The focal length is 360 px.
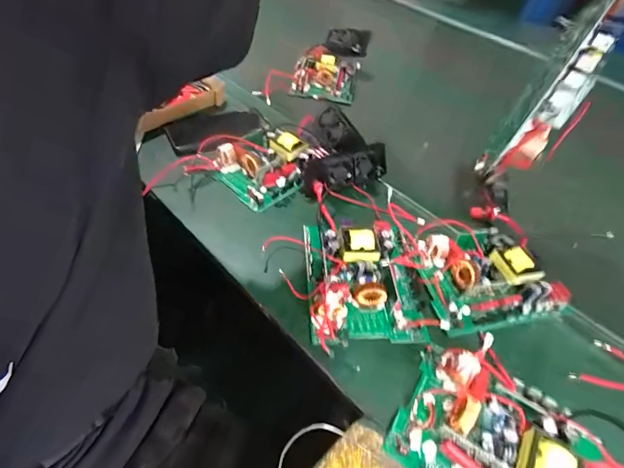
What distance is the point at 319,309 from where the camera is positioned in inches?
15.23

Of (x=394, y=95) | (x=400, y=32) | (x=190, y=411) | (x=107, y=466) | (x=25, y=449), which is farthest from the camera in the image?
(x=400, y=32)

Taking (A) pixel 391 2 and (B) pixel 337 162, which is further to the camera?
(A) pixel 391 2

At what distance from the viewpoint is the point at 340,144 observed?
56.4cm

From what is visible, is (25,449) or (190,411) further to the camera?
(190,411)

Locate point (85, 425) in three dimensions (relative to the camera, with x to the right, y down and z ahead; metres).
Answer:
(-0.211, 0.178, 0.323)

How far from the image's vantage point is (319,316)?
15.38 inches

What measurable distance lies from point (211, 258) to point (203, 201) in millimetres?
96

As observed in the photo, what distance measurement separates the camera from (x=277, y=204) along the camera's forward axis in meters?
0.521

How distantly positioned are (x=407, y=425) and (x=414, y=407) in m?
0.018

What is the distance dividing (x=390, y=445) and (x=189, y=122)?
571 mm

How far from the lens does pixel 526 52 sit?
3.451 ft

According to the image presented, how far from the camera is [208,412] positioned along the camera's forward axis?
0.418 metres

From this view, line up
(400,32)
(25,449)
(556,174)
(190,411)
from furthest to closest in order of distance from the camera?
(400,32), (556,174), (190,411), (25,449)

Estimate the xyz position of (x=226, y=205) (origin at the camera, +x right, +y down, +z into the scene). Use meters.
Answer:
(-0.121, -0.040, 0.507)

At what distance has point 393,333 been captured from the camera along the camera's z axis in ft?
1.297

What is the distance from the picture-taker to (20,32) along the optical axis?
0.176 metres

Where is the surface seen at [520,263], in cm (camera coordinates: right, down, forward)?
(24.9, 3.6, 44.4)

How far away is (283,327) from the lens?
38.9 centimetres

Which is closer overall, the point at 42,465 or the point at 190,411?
the point at 42,465

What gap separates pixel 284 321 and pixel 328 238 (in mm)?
116

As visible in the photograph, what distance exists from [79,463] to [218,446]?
13.5cm

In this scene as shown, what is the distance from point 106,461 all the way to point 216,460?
0.362ft
